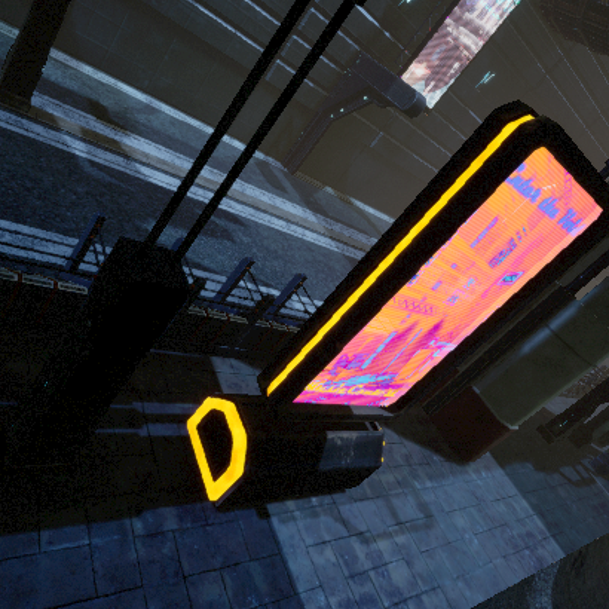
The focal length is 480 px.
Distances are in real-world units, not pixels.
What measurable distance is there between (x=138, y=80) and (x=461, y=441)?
13206 millimetres

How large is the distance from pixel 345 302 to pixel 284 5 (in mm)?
13234

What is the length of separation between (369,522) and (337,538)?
75 cm

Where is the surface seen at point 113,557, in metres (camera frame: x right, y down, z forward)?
(-1.70, 2.21, 4.31)

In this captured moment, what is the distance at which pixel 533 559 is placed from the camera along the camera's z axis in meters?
8.90

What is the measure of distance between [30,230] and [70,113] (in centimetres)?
486

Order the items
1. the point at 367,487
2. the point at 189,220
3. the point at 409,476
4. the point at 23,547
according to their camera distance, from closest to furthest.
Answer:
the point at 23,547 < the point at 367,487 < the point at 409,476 < the point at 189,220

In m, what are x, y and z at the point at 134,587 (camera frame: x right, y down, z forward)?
(-1.49, 2.42, 4.26)

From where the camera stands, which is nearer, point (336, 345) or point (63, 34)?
point (336, 345)

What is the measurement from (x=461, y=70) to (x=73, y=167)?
52.0 feet

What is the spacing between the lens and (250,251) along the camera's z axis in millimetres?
10638

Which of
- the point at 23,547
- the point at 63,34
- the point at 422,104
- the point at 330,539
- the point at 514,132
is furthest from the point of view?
the point at 422,104

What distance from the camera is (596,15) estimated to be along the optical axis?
16282mm

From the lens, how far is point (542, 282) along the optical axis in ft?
17.9

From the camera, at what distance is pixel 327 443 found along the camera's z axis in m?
5.88

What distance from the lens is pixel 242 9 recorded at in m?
13.5

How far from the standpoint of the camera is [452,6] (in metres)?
16.1

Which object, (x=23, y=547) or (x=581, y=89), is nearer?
(x=23, y=547)

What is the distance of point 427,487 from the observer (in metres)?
8.35

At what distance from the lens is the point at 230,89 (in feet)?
50.4

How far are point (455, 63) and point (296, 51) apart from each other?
7.34 meters

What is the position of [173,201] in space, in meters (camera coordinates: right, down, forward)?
(-0.87, -0.69, 3.02)

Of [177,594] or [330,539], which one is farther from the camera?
[330,539]
